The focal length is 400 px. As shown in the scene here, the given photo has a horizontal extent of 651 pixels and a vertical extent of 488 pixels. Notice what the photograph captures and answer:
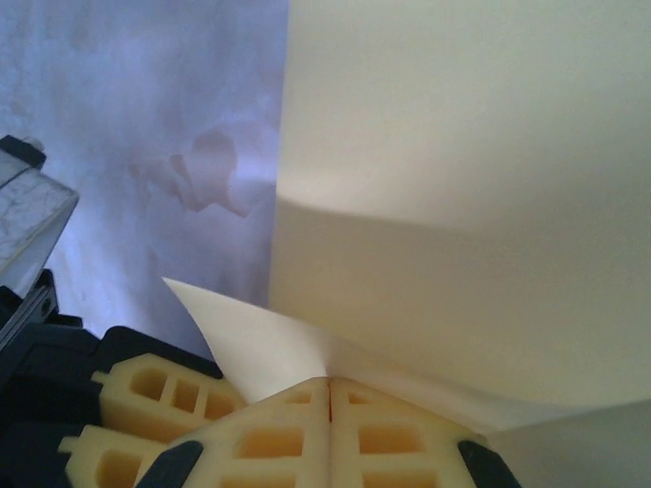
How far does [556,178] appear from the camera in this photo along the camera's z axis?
68mm

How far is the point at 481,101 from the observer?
7.4 centimetres

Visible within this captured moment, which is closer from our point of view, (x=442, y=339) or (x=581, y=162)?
(x=581, y=162)

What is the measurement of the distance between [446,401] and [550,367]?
2.1 cm

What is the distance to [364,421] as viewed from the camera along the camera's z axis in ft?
0.233

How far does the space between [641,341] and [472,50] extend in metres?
0.058

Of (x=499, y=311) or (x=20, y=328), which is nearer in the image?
(x=499, y=311)

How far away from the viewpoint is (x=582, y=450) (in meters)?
0.073

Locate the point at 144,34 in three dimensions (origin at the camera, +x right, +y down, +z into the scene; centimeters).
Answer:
(-6.7, -8.0, 14.7)

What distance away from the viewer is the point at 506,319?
0.256ft

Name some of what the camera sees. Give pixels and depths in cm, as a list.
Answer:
- sheet (458, 203): 8.1 cm

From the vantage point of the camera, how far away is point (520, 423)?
7.9cm

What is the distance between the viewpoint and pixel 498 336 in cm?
8.0

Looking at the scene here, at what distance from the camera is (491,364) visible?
81 millimetres

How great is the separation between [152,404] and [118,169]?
0.112 metres

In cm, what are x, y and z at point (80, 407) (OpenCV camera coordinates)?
(-6.8, 4.4, 11.0)

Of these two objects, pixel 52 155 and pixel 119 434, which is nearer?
pixel 119 434

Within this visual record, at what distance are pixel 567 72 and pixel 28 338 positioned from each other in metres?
0.142
